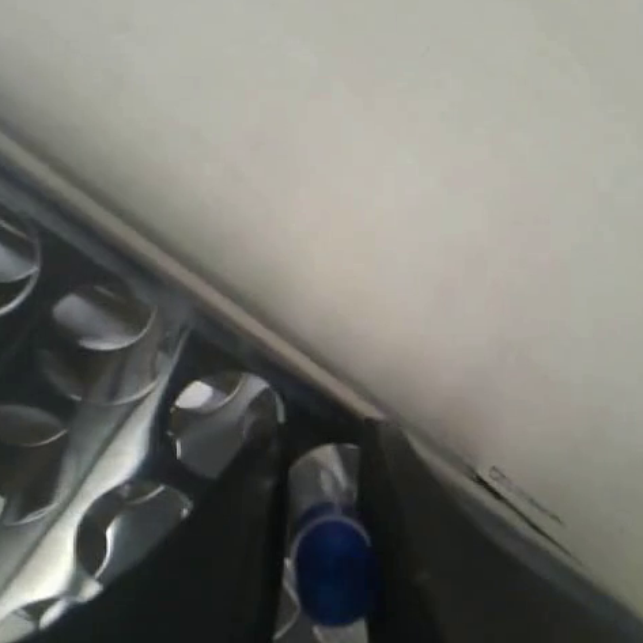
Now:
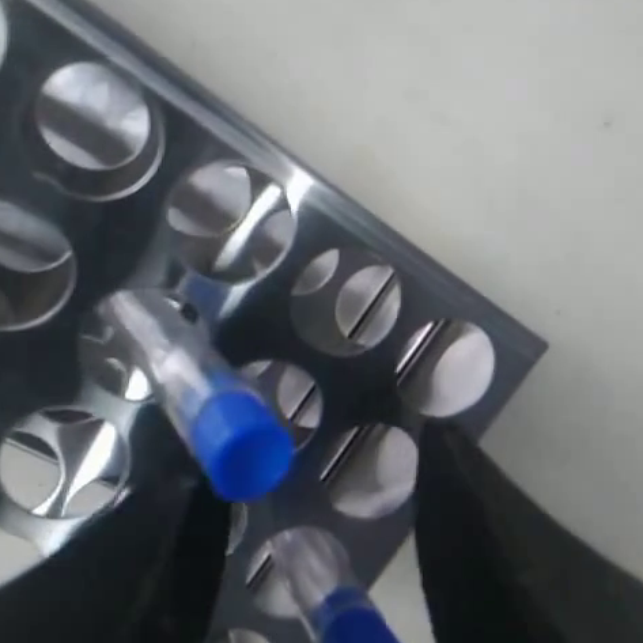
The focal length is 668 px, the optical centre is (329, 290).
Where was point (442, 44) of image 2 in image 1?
[523, 300]
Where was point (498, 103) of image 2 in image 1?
[569, 347]
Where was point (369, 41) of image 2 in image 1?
[462, 301]
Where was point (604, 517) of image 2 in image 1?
out of view
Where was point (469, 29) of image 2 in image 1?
[546, 287]
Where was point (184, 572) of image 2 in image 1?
on the gripper
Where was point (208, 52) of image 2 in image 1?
[329, 316]
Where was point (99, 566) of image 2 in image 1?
on the gripper
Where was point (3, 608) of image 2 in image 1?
on the gripper
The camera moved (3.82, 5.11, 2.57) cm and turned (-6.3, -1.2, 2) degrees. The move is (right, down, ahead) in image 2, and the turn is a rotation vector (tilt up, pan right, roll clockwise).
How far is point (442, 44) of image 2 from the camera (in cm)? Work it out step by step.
Same point in image 1: (523, 300)
Lens distortion: small
Corrected for the turn = (523, 300) rotated by (6.3, 1.2, -2) degrees = (538, 219)
Shift in y = 219 - 44 = 175 px
Pixels from centre = 219 - 290 = -71 px
Depth = (focal length × move down - pixels from centre × move ahead) / shift = (668 × 5.11 - (-71) × 2.57) / 175 = (3413.48 - (-182.47)) / 175 = 3595.95 / 175 = 20.5 cm
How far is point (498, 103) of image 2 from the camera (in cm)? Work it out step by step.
Same point in image 1: (569, 347)
Lens distortion: small
Corrected for the turn = (569, 347) rotated by (6.3, 1.2, -2) degrees = (585, 265)
Shift in y = 265 - 103 = 162 px
Pixels from centre = 265 - 290 = -25 px
Depth = (focal length × move down - pixels from centre × move ahead) / shift = (668 × 5.11 - (-25) × 2.57) / 162 = (3413.48 - (-64.25)) / 162 = 3477.73 / 162 = 21.5 cm
